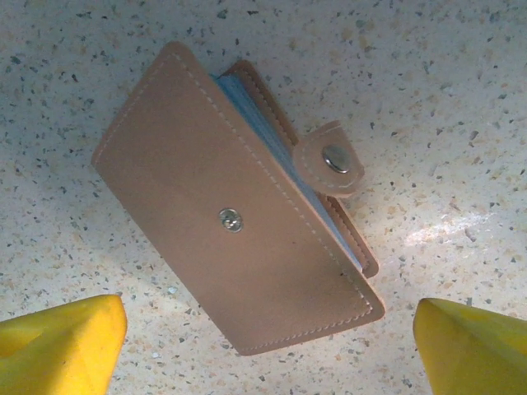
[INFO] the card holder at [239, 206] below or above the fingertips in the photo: Above.
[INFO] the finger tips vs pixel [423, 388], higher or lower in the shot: Higher.
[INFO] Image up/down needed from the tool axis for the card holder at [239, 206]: Up.
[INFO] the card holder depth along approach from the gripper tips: 25 millimetres.
